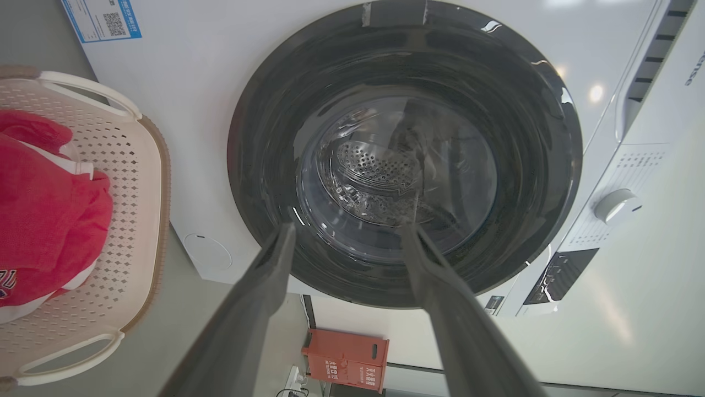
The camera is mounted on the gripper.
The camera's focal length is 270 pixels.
The laundry basket at (135, 181) lies at roughly 36.8 cm from the camera.
The distance from the camera to point (368, 354) is 130.8 cm.
Comparing point (293, 370) with point (117, 76), the object at greater depth is point (293, 370).
